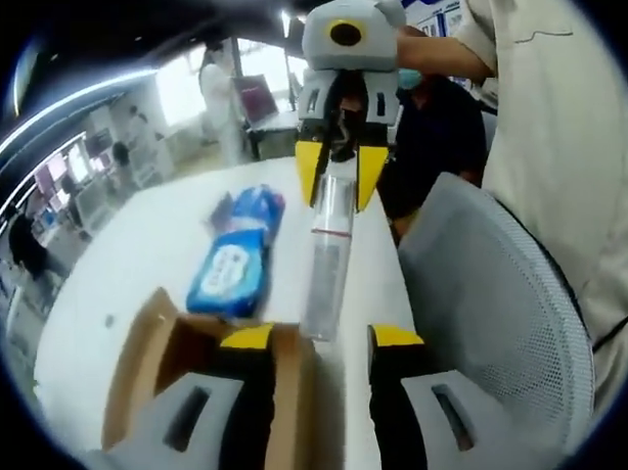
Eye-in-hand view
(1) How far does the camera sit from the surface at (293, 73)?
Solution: Estimated at 1.438 m.
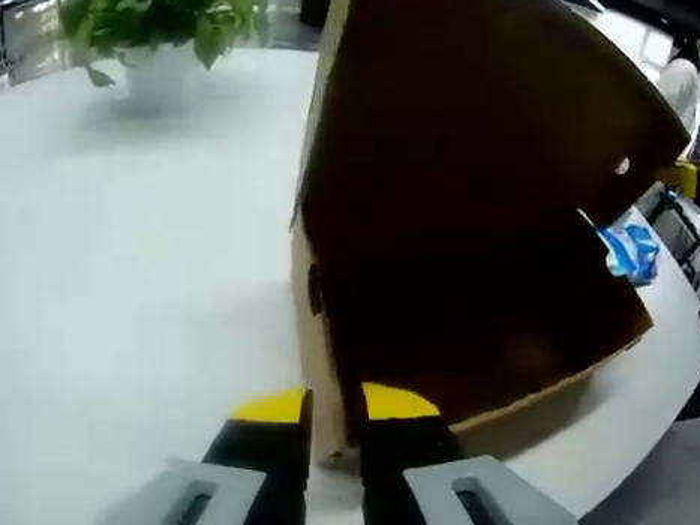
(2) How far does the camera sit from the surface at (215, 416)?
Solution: Estimated at 0.173 m.
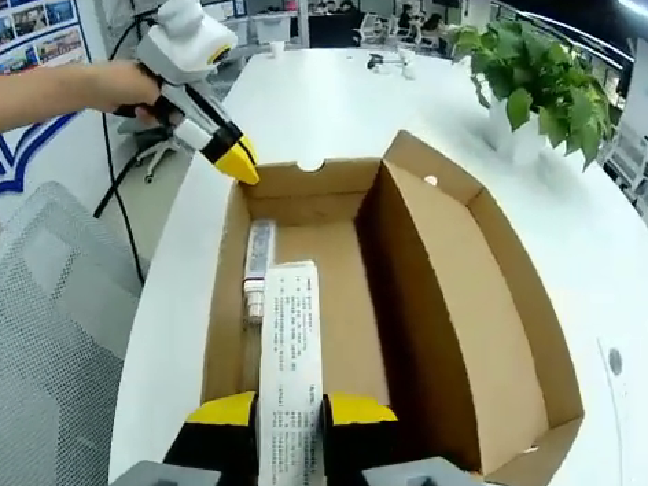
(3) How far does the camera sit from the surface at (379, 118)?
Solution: Estimated at 0.587 m.
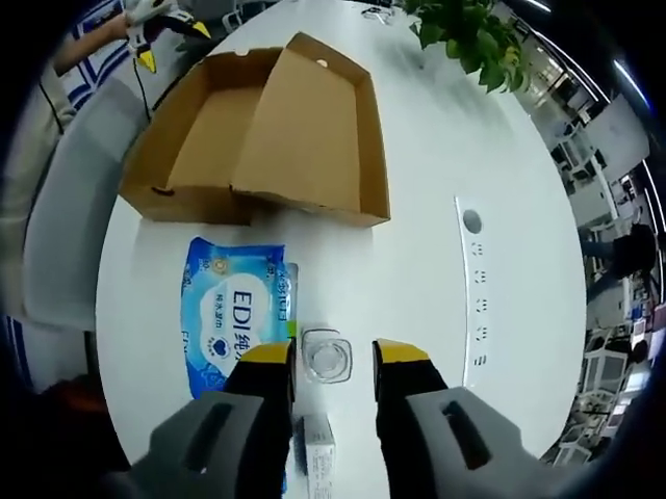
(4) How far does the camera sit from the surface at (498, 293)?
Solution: Estimated at 0.266 m.
